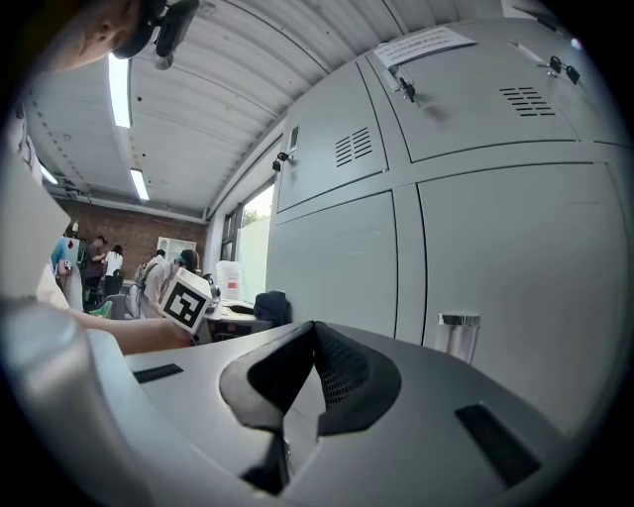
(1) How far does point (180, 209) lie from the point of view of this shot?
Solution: 3.1 metres.
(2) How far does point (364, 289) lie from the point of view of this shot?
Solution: 0.2 metres.
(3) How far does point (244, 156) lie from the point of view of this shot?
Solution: 1.9 metres.
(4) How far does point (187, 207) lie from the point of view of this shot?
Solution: 3.2 metres.
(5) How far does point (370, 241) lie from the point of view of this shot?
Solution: 0.2 metres.
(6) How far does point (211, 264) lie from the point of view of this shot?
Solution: 3.1 metres.
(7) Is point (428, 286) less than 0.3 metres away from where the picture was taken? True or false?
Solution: True.
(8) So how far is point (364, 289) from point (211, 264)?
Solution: 3.9 metres.
